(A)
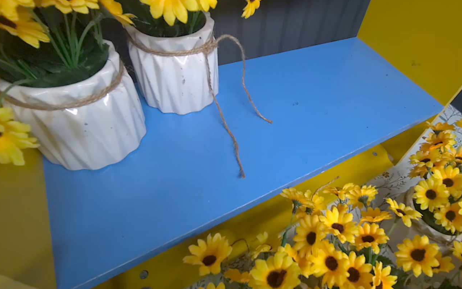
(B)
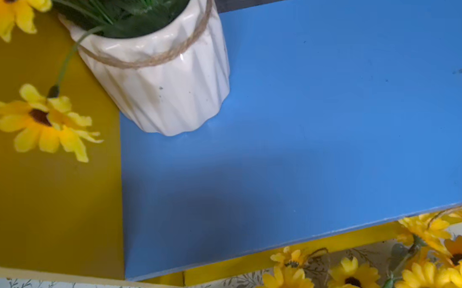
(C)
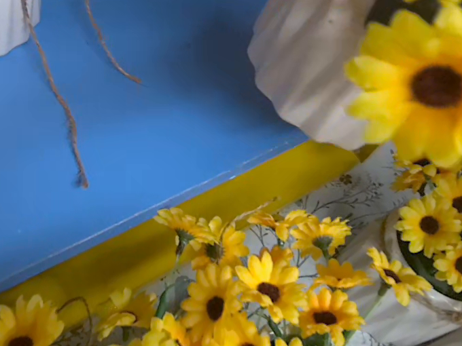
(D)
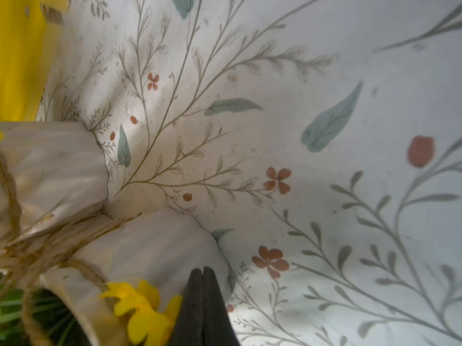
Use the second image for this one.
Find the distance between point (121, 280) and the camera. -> ~18 cm
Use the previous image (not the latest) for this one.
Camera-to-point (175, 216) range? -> ~25 cm
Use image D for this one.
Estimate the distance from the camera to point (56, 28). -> ~16 cm
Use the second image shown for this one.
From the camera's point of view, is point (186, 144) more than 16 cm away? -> Yes
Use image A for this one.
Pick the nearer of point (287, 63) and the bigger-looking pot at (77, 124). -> The bigger-looking pot at (77, 124)
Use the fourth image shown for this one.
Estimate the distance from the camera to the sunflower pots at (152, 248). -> ~10 cm
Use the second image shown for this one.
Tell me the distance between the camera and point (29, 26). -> ~11 cm
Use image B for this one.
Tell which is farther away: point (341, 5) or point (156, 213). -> Point (341, 5)
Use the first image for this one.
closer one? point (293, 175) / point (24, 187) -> Point (24, 187)
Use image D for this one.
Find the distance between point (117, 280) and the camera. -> ~8 cm
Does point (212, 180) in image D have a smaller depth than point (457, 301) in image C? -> Yes
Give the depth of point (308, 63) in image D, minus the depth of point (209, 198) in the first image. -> -13 cm
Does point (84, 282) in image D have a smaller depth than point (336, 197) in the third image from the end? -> Yes
